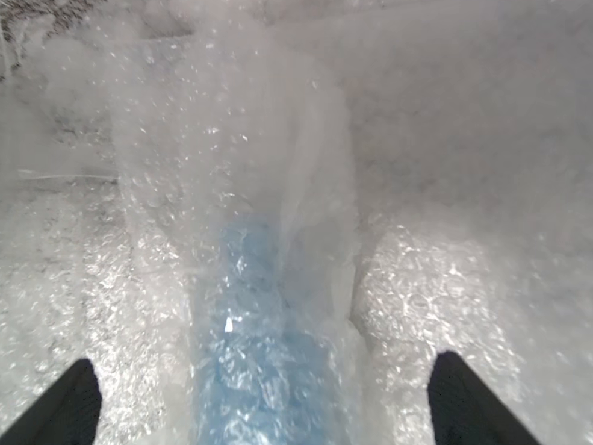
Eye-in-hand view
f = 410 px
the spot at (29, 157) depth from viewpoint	8.9in
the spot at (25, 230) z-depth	9.0in
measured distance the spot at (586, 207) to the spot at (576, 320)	1.8in
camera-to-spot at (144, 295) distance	8.8in
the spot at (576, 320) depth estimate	7.9in
